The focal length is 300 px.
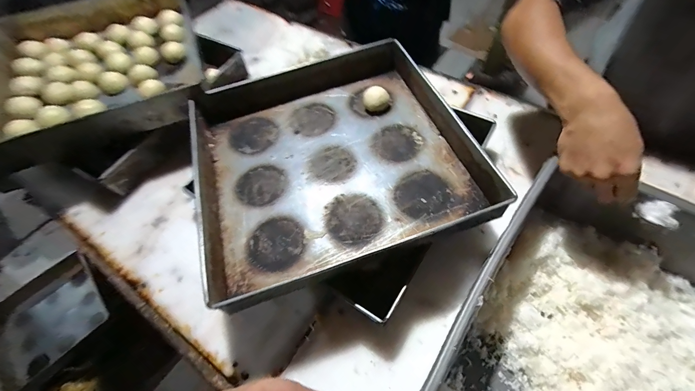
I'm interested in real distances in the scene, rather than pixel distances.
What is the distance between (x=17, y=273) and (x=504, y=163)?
2268 millimetres

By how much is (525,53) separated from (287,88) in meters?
0.40

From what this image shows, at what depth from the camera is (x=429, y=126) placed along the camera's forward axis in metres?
0.54

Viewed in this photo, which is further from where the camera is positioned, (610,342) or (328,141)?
(328,141)

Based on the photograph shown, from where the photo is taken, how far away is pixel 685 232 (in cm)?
38.8

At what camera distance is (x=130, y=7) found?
723mm

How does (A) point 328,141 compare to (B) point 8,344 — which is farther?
(B) point 8,344

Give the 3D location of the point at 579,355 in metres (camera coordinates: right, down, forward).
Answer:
(0.285, 0.197, 0.373)

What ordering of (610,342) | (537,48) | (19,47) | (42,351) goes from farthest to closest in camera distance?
(42,351) → (19,47) → (537,48) → (610,342)

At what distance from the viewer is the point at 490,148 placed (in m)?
0.58

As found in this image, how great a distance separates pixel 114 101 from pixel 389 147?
60.0 cm

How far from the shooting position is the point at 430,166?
1.646 ft

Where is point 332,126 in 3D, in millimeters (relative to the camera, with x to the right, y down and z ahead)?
(-28, -131, 572)

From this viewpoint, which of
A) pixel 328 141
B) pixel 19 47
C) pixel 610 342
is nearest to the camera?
pixel 610 342

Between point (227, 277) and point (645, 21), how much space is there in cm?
73.7

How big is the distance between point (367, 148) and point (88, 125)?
19.10 inches

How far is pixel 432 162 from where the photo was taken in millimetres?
505

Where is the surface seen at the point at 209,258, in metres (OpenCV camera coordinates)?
(-0.181, 0.083, 0.400)

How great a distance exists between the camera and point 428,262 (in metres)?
0.45

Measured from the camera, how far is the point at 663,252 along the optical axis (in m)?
0.41

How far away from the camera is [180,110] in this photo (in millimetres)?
580

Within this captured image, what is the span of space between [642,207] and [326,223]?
41.2 centimetres
